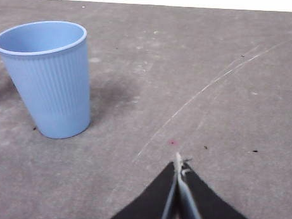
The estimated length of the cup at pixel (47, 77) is 12.0 cm.
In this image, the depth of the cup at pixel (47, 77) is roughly 26.2 cm.
